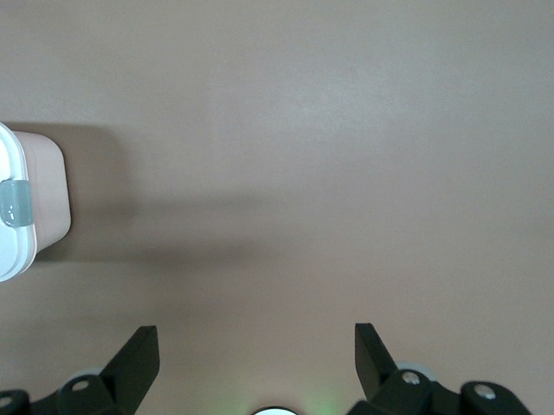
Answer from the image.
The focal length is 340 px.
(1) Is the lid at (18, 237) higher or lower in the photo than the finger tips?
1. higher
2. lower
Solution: 1
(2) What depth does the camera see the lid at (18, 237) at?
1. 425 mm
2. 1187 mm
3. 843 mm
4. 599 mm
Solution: 1
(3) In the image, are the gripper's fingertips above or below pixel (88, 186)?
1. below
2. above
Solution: 1
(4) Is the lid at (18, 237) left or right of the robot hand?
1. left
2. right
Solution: 1
